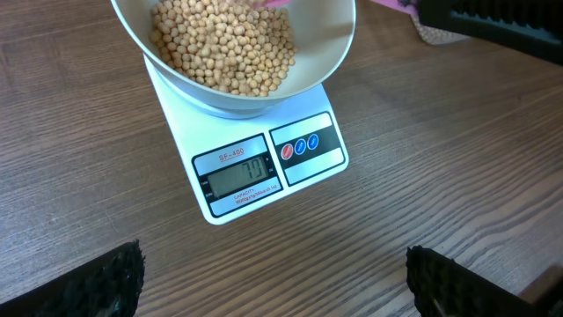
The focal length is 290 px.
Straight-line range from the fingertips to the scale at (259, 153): 16.9 cm.
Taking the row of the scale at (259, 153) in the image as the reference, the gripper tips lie below it.
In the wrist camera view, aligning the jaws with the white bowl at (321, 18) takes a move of 3.4 cm right and 7.4 cm up.
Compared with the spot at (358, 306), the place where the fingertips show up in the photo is higher.
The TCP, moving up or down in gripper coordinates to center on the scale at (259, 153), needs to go 3.7 cm down.
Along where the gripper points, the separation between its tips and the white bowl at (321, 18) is 20.2 cm.
